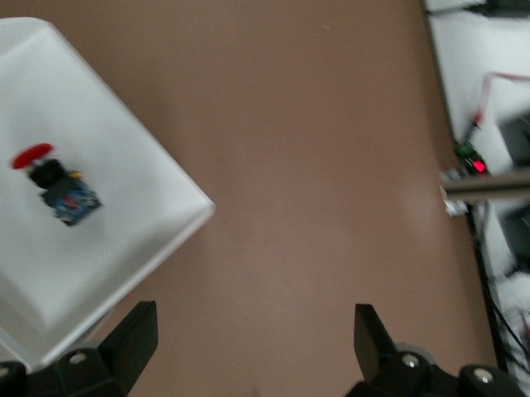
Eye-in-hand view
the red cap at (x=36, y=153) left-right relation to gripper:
left
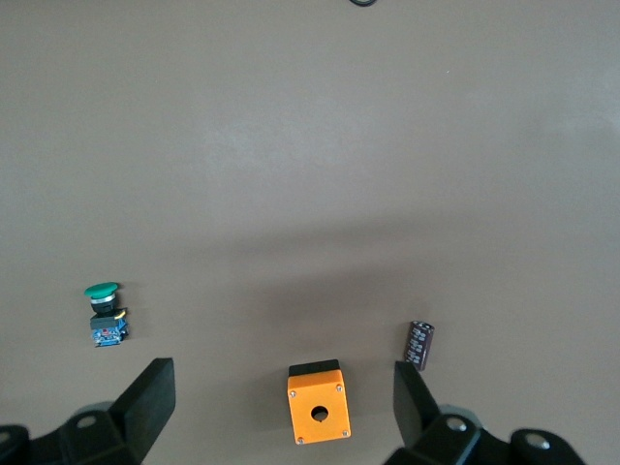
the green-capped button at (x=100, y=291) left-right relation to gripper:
left
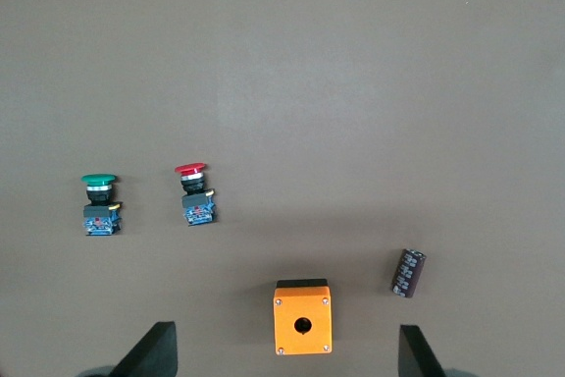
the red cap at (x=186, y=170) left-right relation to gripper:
left
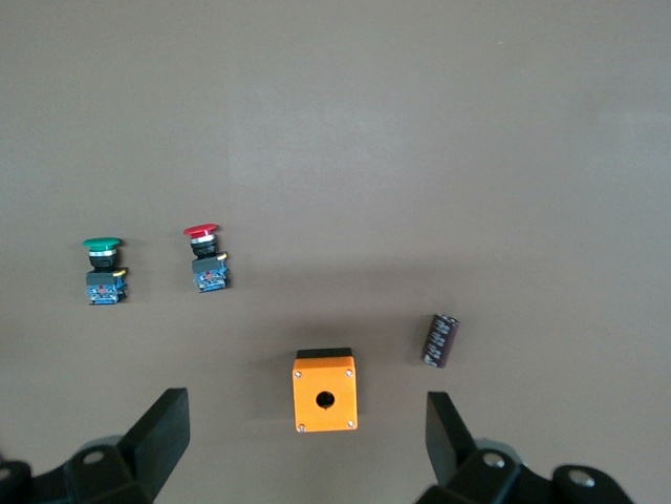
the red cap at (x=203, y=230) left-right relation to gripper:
left
